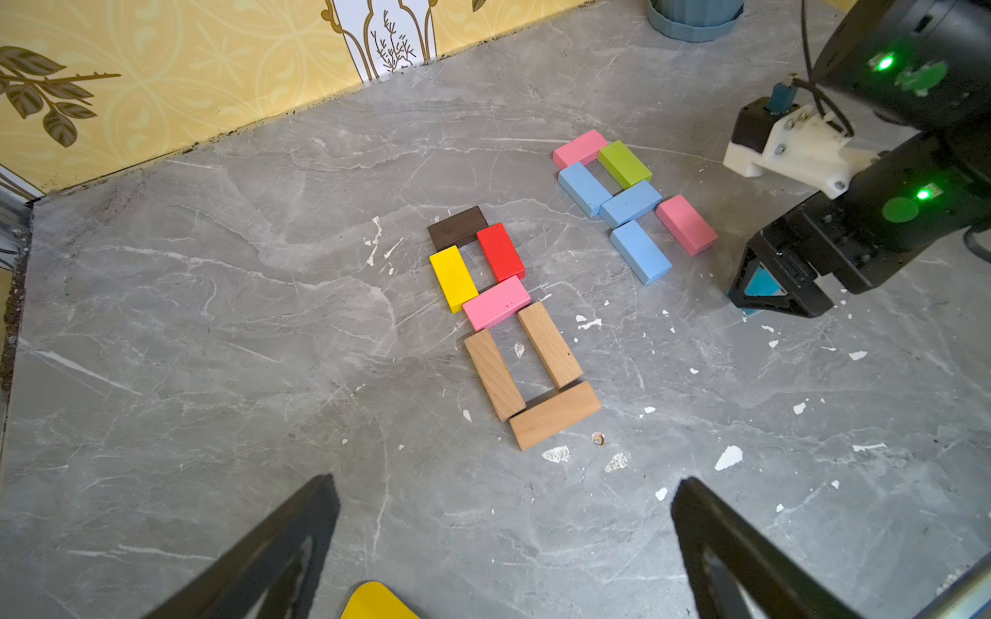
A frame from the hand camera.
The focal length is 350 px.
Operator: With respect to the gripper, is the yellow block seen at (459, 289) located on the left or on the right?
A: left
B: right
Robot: A
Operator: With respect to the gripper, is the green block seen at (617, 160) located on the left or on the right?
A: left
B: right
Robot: B
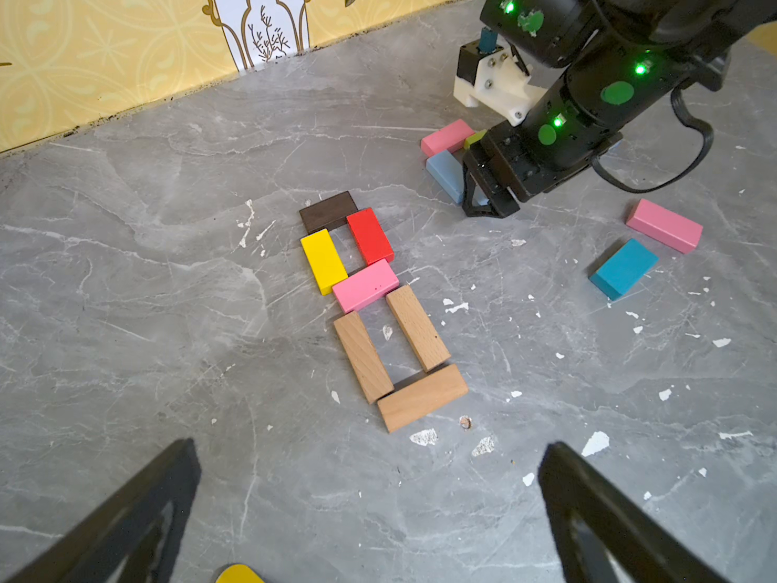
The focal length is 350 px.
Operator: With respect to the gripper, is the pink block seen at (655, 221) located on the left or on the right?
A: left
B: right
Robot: B
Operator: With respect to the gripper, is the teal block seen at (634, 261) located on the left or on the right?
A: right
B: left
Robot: A
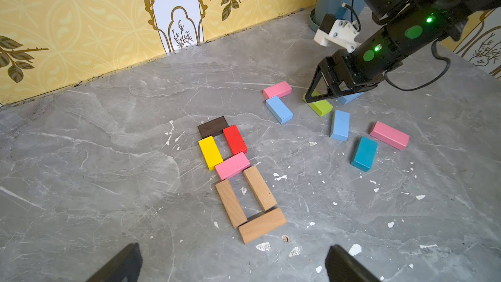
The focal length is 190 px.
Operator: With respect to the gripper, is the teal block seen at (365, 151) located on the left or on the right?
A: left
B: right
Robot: B
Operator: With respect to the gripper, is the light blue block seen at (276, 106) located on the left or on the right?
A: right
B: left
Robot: A
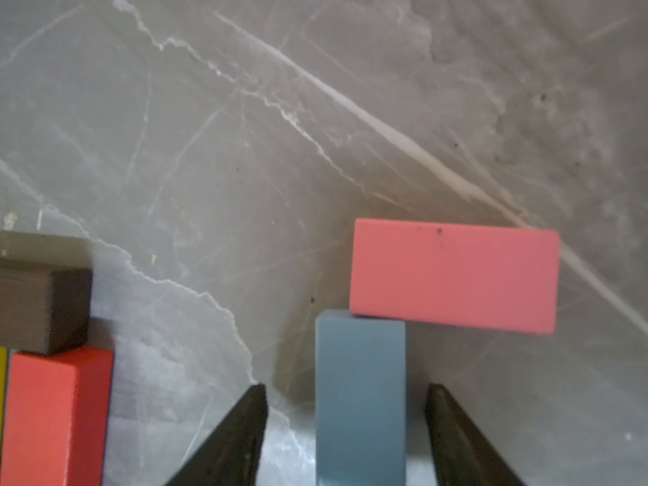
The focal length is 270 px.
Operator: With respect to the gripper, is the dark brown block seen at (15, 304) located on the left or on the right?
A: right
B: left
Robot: B
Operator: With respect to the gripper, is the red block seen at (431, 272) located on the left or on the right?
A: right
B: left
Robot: A
